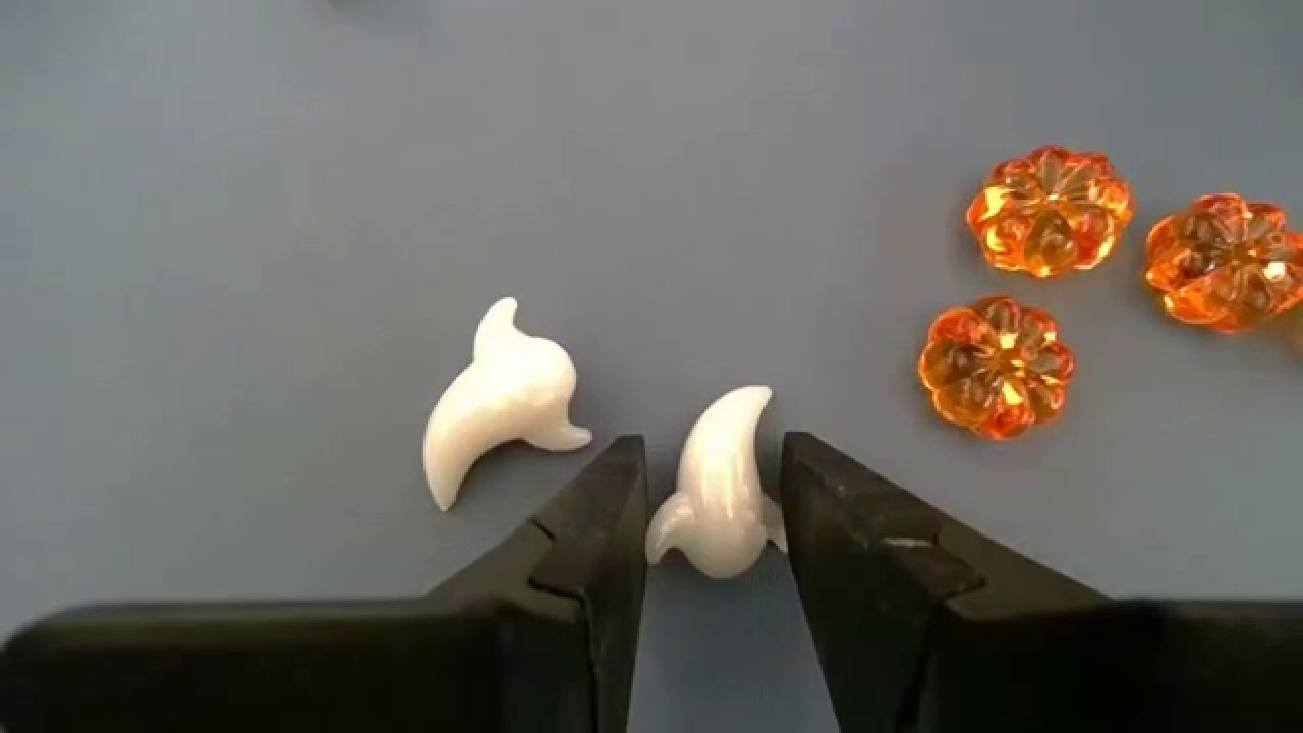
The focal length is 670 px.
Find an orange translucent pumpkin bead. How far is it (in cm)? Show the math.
Pixel: (1051, 210)
Endpoints: (1028, 155), (1074, 268)
Size in the image = √((1074 - 1028)² + (268 - 155)²) = 122 px
Actual size ≈ 2.1 cm
Depth = focal length × actual size / size in the image = 670 × 2.1 / 122 = 11.5 cm
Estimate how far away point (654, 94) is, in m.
0.124
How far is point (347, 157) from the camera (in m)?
0.122
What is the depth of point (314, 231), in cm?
11.9
